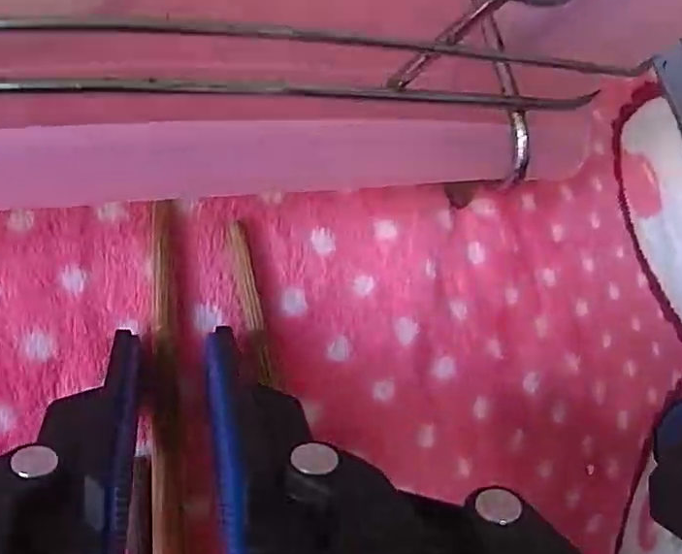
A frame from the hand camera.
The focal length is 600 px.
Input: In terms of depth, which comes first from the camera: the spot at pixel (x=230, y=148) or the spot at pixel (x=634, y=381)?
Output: spot at pixel (x=230, y=148)
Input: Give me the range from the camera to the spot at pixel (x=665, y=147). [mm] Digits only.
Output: 245
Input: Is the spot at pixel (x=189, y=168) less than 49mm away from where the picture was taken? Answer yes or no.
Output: no
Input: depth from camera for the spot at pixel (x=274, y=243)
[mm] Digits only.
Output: 147
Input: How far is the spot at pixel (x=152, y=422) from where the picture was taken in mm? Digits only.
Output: 122
